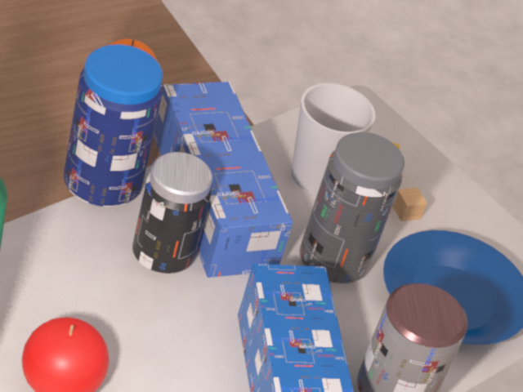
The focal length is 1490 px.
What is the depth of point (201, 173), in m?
1.365
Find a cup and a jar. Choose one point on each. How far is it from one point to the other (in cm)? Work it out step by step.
Cup: pixel (321, 140), depth: about 148.5 cm
Jar: pixel (113, 125), depth: about 138.5 cm
Gap across the image: about 19.8 cm
Depth gap = 148.5 - 138.5 = 10.0 cm
Distance = sqrt(gap across the image^2 + depth gap^2) = sqrt(19.8^2 + 10.0^2) = 22.2 cm
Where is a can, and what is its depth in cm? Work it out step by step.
Position in the image: (413, 341)
Opposite edges: (375, 330), (452, 361)
Size in the image = sqrt((452 - 375)^2 + (361 - 330)^2) = 83 px
Physical size: about 7.3 cm
Distance = focal length * physical size / size in the image = 1490 * 7.3 / 83 = 131.0 cm
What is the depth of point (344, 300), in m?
1.443
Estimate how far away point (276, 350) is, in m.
1.280
